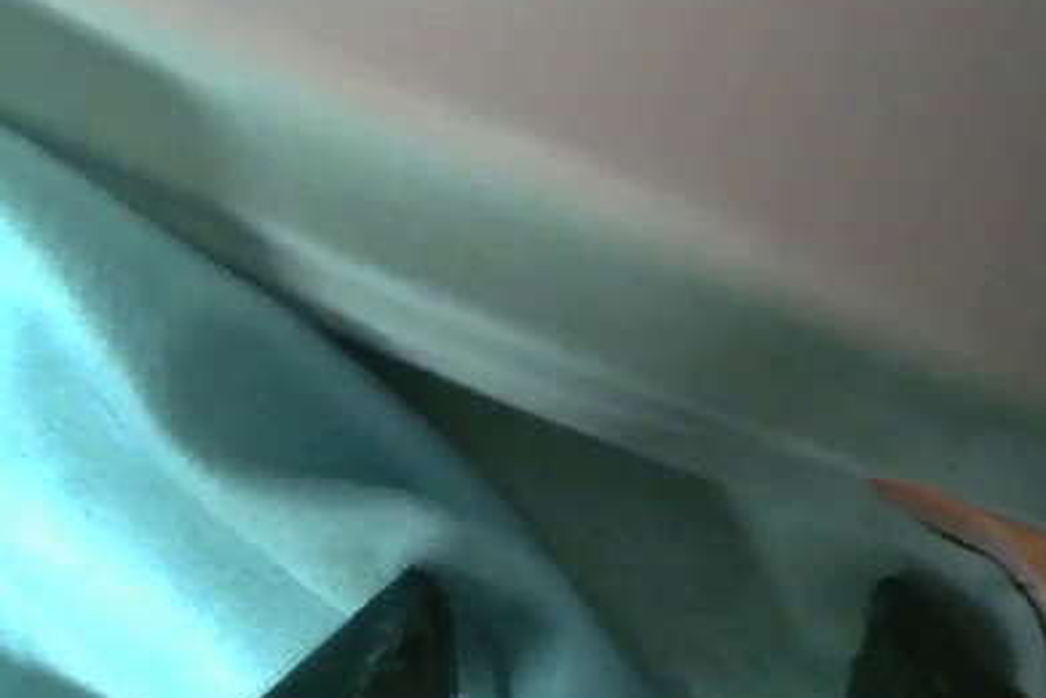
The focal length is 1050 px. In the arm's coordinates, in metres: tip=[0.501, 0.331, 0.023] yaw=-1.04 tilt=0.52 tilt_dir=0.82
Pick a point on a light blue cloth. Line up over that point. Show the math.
Light blue cloth: at (92, 490)
Where the gripper would land: (663, 604)
Gap right in the picture ≈ -0.055 m
Gap up in the picture ≈ 0.011 m
Picture right, in the arm's axes = (cos(yaw), sin(yaw)) = (cos(-1.04), sin(-1.04)) = (0.506, -0.862)
Picture up, in the arm's axes = (-sin(yaw), cos(yaw)) = (0.862, 0.506)
Move = gap right × picture right + gap up × picture up = -0.055 × (0.506, -0.862) + 0.011 × (0.862, 0.506) = (-0.018, 0.053) m
Goal = tip + move = (0.501, 0.331) + (-0.018, 0.053) = (0.483, 0.384) m
Length of the move = √((-0.018)² + 0.053²) = 0.056 m
Lined up already (within 0.02 m)? 0.056 ≥ 0.02, so no
